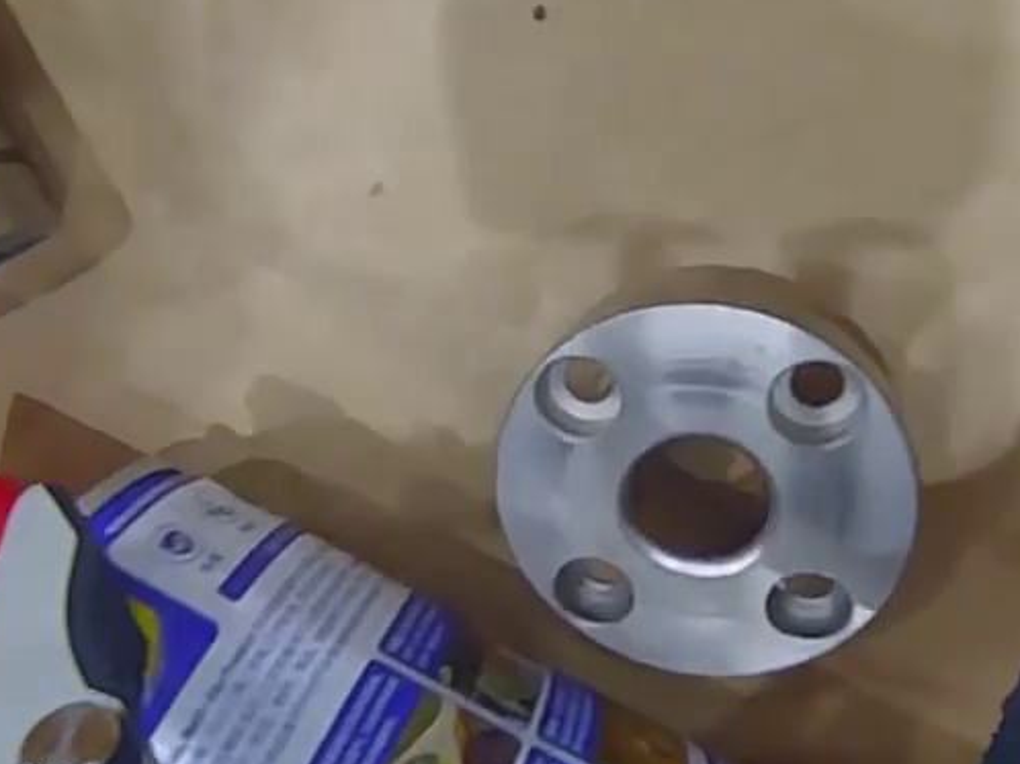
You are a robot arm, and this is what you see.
To tow the round metal flange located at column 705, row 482 toward the nearer side edge of the picture, do you pull it left?
No
For a narrow frame that holds only half the photo, right or left, which half should go in so the round metal flange is excluded?
Left
